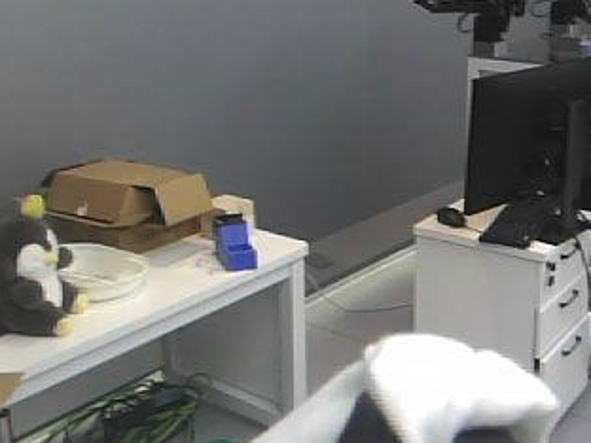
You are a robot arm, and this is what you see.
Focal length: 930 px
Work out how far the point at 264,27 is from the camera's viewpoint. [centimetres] 317.6 cm
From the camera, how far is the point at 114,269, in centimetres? 225.7 cm
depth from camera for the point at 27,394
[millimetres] 1902 mm
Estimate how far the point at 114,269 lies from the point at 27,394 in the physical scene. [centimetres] 43.0 cm
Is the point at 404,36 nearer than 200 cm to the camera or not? no
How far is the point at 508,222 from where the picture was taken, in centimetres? 263.7 cm
